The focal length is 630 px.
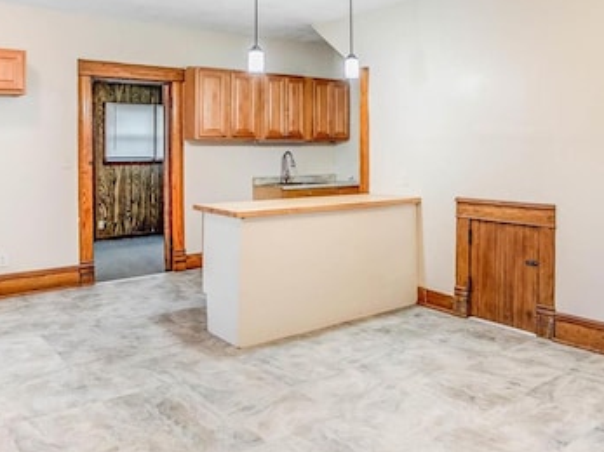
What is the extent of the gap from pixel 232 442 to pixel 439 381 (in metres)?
1.38

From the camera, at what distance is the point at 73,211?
257 inches

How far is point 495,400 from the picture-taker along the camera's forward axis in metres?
3.41

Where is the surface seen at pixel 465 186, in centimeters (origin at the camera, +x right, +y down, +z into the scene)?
(135, -32, 514)

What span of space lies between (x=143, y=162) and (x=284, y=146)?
132 inches

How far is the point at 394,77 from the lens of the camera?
579 cm

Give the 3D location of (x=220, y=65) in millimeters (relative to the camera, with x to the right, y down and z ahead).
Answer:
(-919, -1829, 7340)

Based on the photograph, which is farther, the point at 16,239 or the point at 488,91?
the point at 16,239

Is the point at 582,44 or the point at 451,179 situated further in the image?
the point at 451,179

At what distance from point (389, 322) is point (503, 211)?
1269 millimetres

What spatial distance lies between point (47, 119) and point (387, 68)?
3302 millimetres

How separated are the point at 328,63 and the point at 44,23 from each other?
3385mm

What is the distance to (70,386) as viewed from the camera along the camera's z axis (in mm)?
3779

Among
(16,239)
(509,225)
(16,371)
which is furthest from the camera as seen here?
(16,239)

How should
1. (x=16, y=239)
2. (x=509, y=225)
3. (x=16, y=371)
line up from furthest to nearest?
(x=16, y=239) > (x=509, y=225) > (x=16, y=371)

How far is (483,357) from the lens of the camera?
4.16 meters

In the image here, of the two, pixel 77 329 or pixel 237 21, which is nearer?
pixel 77 329

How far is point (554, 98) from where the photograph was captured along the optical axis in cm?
444

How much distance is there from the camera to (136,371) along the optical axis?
402cm

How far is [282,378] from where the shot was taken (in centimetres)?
385

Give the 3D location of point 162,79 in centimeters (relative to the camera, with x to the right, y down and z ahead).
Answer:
(-149, -158, 697)

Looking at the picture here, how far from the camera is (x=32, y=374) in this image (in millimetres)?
3993

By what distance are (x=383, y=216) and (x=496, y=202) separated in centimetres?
95
